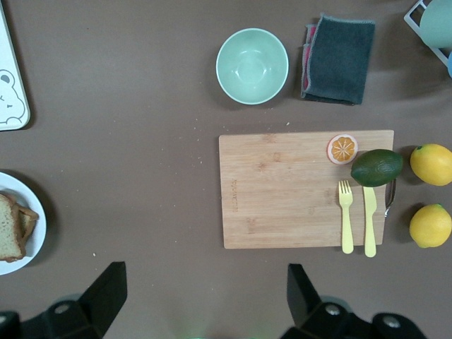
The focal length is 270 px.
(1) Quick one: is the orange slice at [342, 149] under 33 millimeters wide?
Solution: No
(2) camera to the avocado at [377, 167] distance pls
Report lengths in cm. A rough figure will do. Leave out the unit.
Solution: 46
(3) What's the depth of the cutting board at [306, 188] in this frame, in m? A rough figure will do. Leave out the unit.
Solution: 0.54
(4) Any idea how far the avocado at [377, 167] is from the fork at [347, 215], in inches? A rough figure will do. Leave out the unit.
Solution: 5
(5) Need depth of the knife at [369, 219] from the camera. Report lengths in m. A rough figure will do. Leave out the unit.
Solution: 0.54
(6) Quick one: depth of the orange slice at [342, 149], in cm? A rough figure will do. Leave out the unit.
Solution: 51
